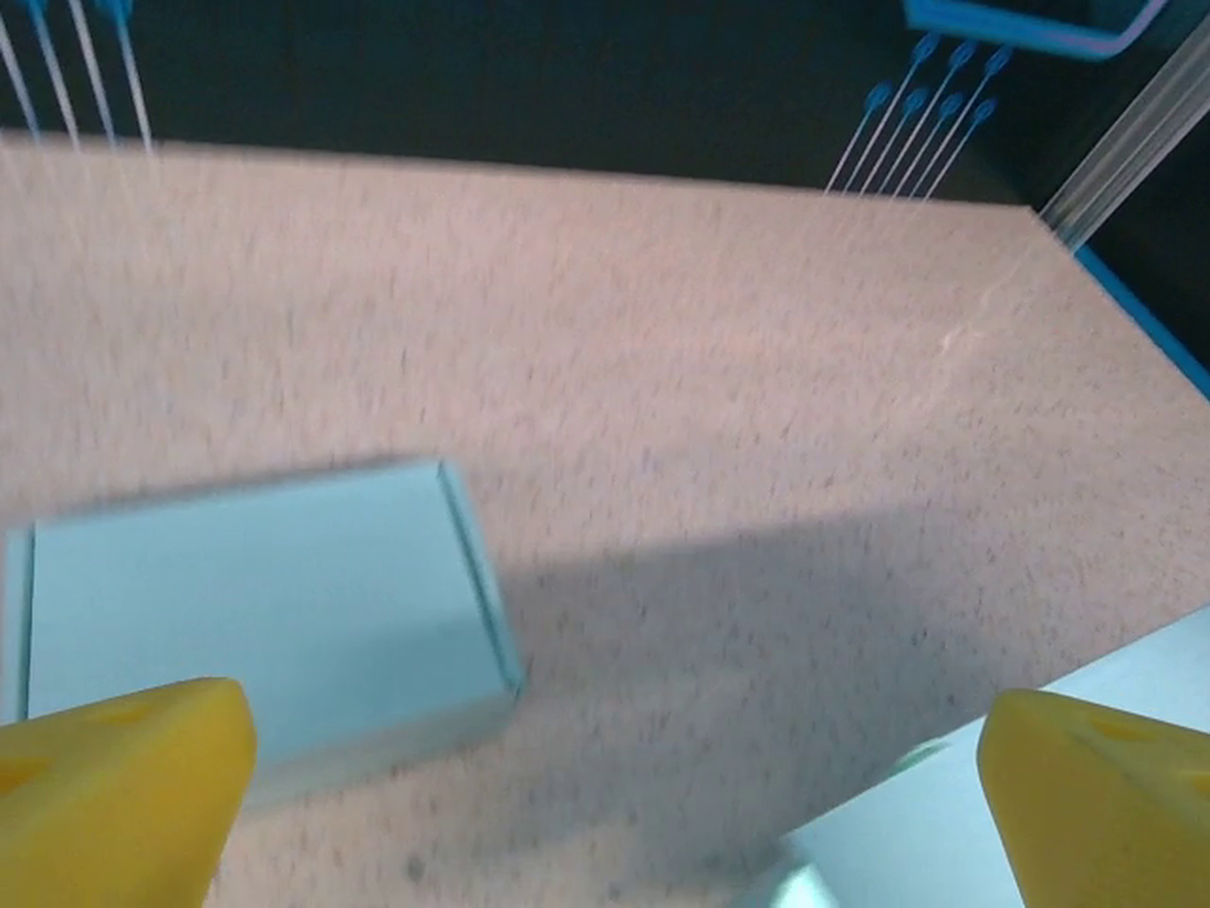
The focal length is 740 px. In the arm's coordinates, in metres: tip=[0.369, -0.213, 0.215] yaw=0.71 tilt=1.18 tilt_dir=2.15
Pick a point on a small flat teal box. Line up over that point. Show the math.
Small flat teal box: pixel (246, 615)
Going straight down, the gripper lands: below the image
Offset right in the image: about -0.081 m
Offset up in the image: about 0.082 m
Image right, in the arm's axes = (cos(yaw), sin(yaw)) = (cos(0.71), sin(0.71)) = (0.758, 0.652)
Image up, in the arm's axes = (-sin(yaw), cos(yaw)) = (-0.652, 0.758)
Move = offset right * image right + offset up * image up = -0.081 * (0.758, 0.652) + 0.082 * (-0.652, 0.758) = (-0.115, 0.009) m
Goal = tip + move = (0.369, -0.213) + (-0.115, 0.009) = (0.254, -0.204) m
Distance to move = sqrt((-0.115)^2 + 0.009^2) = 0.115 m
Lined up before the move (within 0.02 m)? 0.115 >= 0.02, so no
